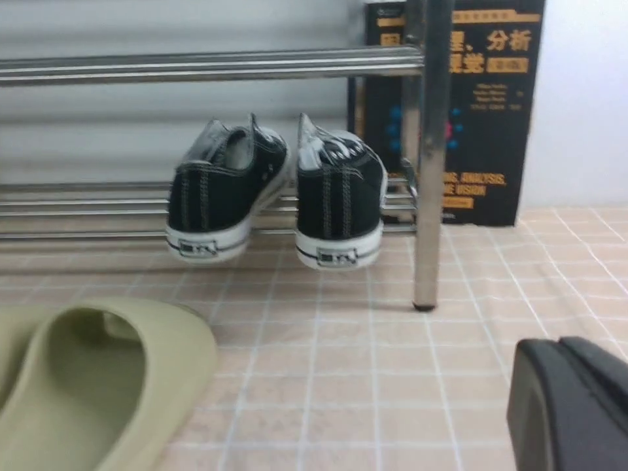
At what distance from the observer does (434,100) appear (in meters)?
0.489

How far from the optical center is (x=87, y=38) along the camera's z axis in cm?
78.1

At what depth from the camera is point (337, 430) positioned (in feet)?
1.323

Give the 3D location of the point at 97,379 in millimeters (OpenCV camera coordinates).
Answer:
(-158, 105, 433)

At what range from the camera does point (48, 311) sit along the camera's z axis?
1.435ft

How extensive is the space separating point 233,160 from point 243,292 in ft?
0.445

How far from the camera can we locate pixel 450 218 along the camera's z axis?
74.6 centimetres

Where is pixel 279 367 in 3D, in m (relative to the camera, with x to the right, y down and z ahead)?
(-0.028, 0.106, 0.474)

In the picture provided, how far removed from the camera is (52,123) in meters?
0.814

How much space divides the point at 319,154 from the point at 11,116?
0.511 metres

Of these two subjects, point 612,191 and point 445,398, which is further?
point 612,191

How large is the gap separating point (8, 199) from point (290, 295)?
427 millimetres

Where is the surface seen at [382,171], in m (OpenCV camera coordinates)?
(0.066, -0.062, 0.576)

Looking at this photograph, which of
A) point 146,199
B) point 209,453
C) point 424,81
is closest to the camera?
point 209,453

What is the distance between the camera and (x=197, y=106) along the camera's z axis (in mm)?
796

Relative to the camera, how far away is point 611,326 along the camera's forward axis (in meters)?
0.511

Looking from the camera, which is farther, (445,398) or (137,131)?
(137,131)

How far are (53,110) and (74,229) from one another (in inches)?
6.99

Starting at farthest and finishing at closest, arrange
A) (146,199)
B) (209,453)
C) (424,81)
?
(146,199) > (424,81) > (209,453)

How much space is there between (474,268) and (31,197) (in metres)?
0.564

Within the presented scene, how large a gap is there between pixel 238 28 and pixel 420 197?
1.292 ft

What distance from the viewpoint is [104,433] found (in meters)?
0.386

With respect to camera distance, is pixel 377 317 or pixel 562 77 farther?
pixel 562 77
